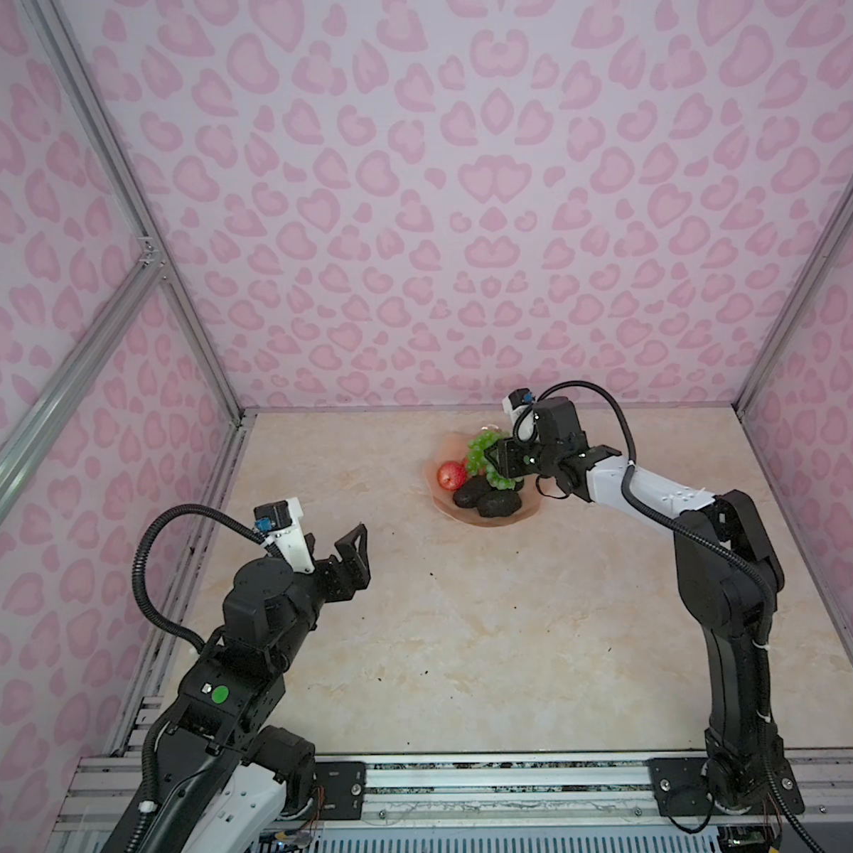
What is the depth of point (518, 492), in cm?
104.3
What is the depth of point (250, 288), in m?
1.03
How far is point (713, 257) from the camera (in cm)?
98.9
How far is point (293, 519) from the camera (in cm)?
62.1
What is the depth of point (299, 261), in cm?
98.6
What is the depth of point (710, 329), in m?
1.11
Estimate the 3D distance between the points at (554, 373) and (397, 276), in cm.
41.0
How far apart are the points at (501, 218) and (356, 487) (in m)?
0.59
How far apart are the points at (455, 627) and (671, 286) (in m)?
0.76
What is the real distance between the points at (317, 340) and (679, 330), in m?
0.76
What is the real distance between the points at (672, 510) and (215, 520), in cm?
49.4
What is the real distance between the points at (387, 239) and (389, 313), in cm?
15.6
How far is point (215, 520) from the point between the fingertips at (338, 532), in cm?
20.1
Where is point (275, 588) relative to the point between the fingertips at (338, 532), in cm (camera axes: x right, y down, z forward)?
-1.1, 2.2, -21.3
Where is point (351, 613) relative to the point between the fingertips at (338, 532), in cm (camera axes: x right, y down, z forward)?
-2.2, 16.9, 19.8
